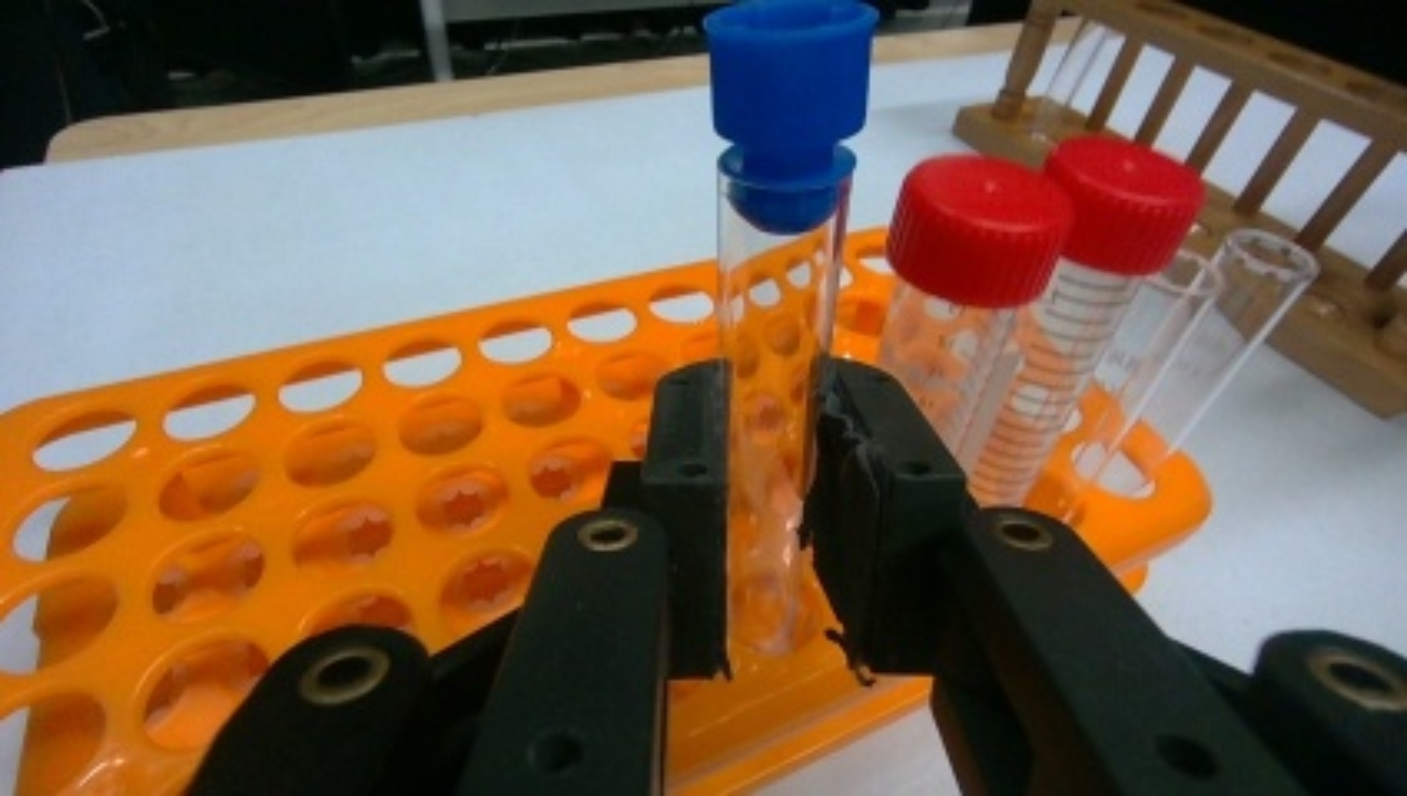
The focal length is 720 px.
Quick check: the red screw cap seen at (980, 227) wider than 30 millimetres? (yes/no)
no
